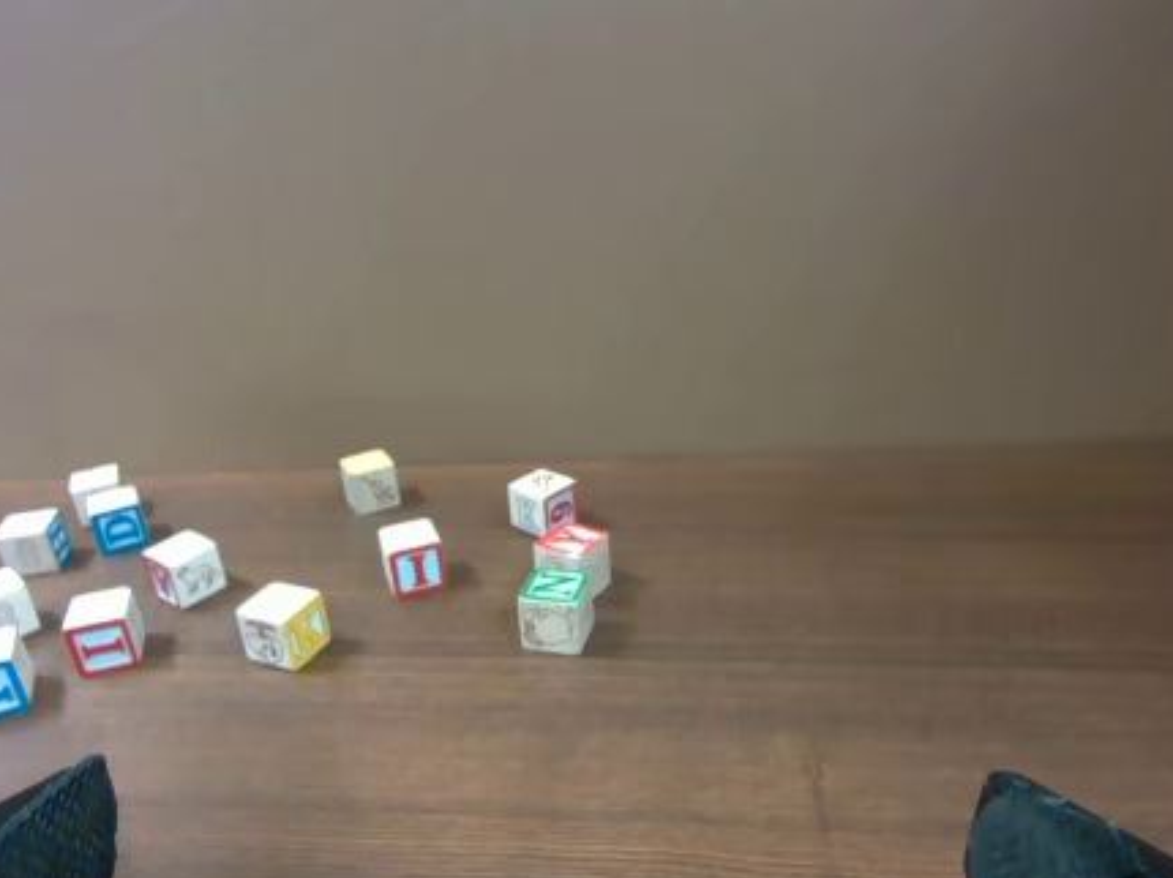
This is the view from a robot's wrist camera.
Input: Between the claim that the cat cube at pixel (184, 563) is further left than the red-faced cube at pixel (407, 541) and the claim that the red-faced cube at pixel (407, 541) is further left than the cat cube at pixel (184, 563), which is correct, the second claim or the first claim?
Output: the first claim
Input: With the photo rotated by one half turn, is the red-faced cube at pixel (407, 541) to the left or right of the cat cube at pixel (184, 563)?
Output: left
